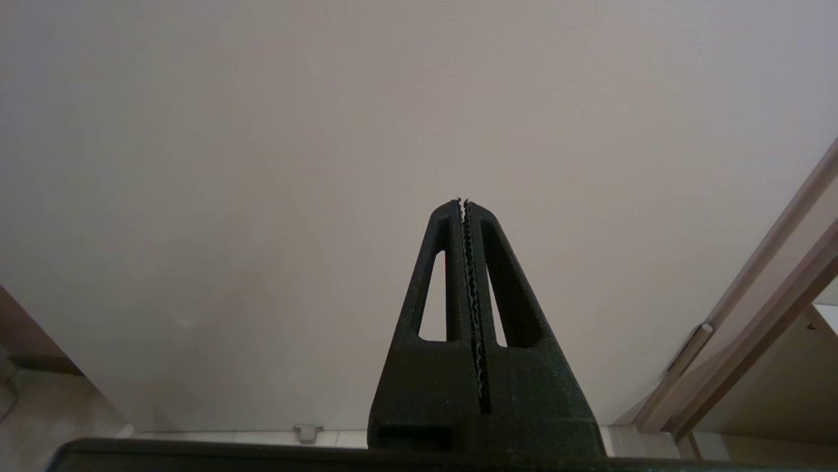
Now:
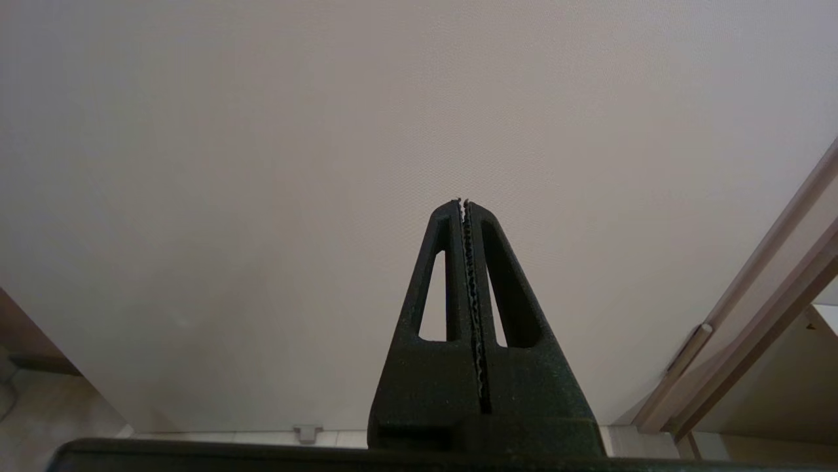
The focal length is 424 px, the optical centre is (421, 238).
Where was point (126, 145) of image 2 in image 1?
[123, 146]
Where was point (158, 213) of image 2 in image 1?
[155, 213]
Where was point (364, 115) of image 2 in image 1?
[360, 115]
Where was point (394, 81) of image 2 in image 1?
[390, 81]
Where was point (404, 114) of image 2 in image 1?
[400, 114]
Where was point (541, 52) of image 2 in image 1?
[537, 51]
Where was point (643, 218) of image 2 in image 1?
[641, 218]
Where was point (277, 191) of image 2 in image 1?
[274, 191]
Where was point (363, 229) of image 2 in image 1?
[360, 229]
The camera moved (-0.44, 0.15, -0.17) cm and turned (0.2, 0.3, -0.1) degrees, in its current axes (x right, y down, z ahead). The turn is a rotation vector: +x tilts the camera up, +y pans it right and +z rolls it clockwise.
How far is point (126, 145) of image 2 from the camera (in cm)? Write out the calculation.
Same point in image 1: (123, 146)
Lens distortion: small
Corrected for the turn = (123, 146) rotated by (-0.2, -0.3, 0.1) degrees = (120, 147)
Disparity in x = 120 - 126 = -6 px, too small to triangulate
Depth ~ 36.9 cm
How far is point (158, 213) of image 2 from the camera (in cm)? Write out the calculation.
Same point in image 1: (155, 213)
Lens distortion: small
Corrected for the turn = (155, 213) rotated by (-0.2, -0.3, 0.1) degrees = (152, 214)
Disparity in x = 152 - 158 = -6 px, too small to triangulate
Depth ~ 42.2 cm
